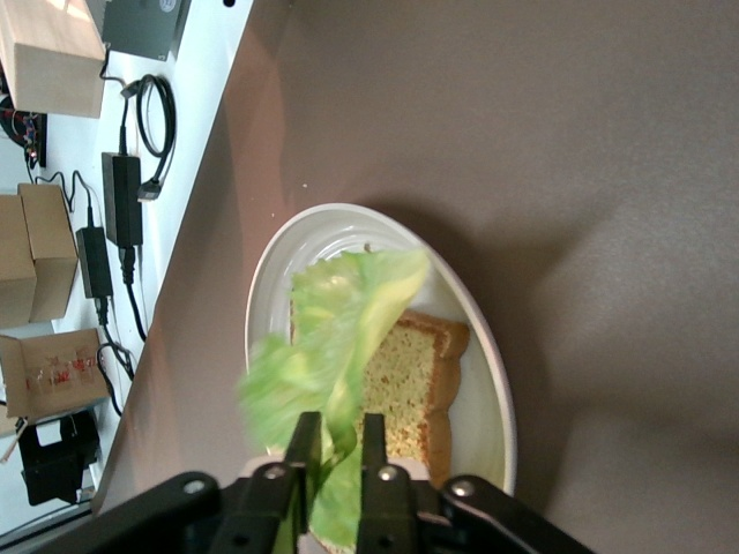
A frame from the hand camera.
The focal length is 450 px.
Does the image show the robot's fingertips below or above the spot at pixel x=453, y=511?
Above
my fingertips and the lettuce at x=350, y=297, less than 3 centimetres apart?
No
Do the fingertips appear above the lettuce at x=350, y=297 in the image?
No
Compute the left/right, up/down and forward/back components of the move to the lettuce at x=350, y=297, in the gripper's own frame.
Right by 0.2 centimetres, up by 4.9 centimetres, forward by 3.0 centimetres
